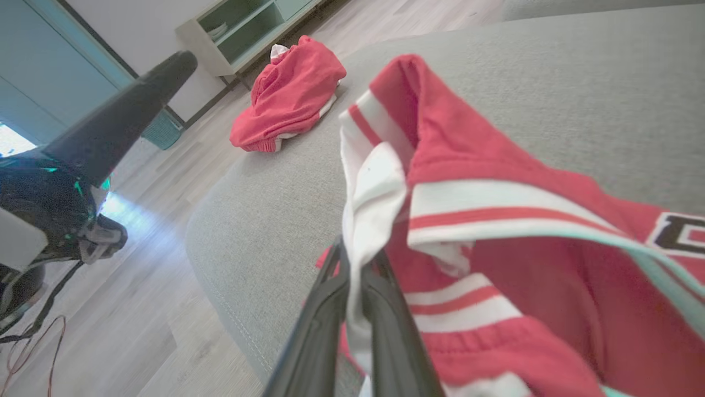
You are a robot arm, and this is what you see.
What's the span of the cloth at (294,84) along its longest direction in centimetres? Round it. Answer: The longest side of the cloth at (294,84) is approximately 16 cm.
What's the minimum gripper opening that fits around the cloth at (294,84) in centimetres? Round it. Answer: For the cloth at (294,84), the width is 10 cm.
